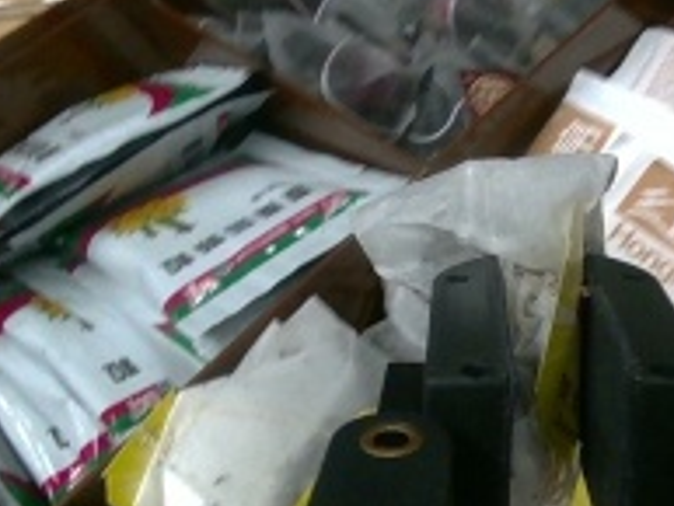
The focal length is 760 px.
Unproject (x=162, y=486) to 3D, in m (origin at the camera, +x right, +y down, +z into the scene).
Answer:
(-0.033, 0.045, 0.152)

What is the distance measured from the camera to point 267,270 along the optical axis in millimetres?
181

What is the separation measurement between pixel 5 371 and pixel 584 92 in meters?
0.172

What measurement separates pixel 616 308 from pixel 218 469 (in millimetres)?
94

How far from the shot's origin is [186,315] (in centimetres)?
17.5

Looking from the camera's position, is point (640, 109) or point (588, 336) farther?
point (640, 109)

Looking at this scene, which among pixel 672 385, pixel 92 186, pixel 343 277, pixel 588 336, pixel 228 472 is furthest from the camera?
pixel 92 186

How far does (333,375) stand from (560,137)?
3.84 inches

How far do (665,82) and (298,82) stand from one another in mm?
108

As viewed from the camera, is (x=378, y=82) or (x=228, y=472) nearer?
(x=228, y=472)

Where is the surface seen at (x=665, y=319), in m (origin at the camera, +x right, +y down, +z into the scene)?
(0.037, 0.007, 0.082)

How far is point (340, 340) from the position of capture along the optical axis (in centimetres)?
17.5

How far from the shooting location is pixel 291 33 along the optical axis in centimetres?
23.8

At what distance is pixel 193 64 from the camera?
255 millimetres

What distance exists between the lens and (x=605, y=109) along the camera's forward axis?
0.687 ft

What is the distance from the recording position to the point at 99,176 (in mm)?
207

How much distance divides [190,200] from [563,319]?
0.142 m

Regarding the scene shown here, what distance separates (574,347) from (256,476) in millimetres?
81

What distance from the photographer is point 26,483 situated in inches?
7.63

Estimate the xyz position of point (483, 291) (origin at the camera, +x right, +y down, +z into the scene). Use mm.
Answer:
(18, 5, 92)

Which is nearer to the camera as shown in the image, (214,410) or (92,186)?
(214,410)

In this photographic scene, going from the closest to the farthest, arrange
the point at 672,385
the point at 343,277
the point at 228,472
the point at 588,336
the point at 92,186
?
the point at 672,385 → the point at 588,336 → the point at 228,472 → the point at 343,277 → the point at 92,186

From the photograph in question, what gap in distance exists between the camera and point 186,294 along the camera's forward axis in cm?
17.9
